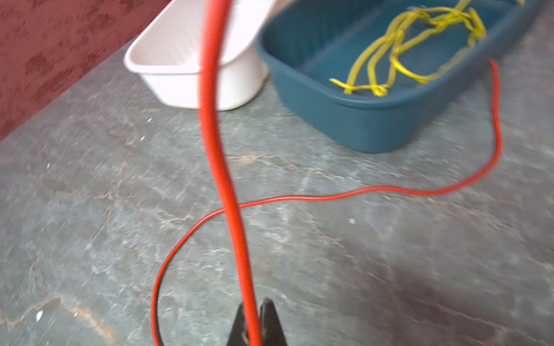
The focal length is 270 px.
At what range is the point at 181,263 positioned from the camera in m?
0.206

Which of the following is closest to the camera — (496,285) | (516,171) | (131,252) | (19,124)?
(496,285)

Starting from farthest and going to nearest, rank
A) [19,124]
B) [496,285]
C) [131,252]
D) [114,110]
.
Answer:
[19,124], [114,110], [131,252], [496,285]

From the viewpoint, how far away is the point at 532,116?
216 mm

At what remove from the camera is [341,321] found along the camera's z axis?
166 millimetres

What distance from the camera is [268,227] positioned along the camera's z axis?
0.208 m

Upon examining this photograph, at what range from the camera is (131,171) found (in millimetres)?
277

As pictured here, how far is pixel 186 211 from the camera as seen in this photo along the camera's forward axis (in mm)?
232

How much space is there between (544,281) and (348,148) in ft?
0.437

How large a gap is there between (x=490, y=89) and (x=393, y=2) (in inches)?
6.15

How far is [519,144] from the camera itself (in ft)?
0.675

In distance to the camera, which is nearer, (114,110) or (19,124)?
(114,110)

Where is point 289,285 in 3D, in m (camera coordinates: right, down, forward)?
(0.007, 0.071, 0.182)

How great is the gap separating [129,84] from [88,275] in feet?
0.893

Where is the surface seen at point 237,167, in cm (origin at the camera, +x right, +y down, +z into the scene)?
(-3.9, -0.5, 24.8)

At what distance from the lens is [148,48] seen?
1.026ft

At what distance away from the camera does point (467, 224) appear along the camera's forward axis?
7.20 inches

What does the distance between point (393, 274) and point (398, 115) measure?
9.4 centimetres

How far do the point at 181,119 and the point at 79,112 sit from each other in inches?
7.66

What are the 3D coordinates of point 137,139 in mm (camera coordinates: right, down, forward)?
(-169, -37, 304)

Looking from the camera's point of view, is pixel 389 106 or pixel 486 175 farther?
pixel 486 175

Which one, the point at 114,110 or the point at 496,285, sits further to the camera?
the point at 114,110

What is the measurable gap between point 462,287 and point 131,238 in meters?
0.245
